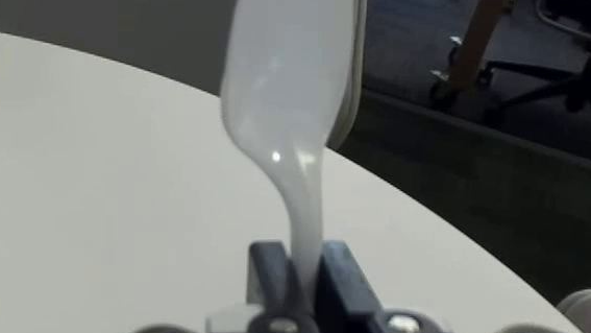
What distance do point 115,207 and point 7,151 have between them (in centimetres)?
8.5

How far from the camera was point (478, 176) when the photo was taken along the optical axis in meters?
2.558

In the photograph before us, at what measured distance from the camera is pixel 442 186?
2442 millimetres

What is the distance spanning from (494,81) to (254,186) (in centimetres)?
290.6

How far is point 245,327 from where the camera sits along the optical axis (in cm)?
13.7

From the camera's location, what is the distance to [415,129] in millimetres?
2748

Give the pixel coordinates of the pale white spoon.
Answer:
(292, 34)

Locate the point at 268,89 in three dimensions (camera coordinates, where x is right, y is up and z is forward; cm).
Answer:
(-0.6, 1.7, 17.2)

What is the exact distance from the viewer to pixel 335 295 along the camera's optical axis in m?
0.145

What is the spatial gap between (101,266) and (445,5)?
3988mm

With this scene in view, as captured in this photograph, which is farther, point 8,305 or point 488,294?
point 488,294

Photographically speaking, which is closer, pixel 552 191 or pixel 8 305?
pixel 8 305

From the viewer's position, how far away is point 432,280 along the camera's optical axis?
1.532ft

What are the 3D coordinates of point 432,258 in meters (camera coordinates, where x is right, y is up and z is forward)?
(0.082, -0.057, 0.490)

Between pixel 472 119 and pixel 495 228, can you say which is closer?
pixel 495 228

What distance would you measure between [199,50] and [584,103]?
2.381 meters

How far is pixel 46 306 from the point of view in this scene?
1.170 feet

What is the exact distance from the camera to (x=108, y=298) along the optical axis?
0.375 m
